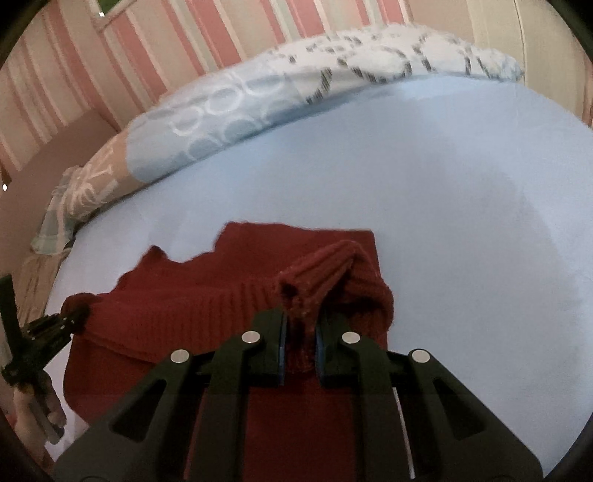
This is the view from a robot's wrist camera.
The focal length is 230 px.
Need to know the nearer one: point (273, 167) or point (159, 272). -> point (159, 272)
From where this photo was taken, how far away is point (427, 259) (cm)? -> about 17.6 centimeters
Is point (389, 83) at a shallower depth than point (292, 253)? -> no
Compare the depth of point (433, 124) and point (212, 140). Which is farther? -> point (212, 140)
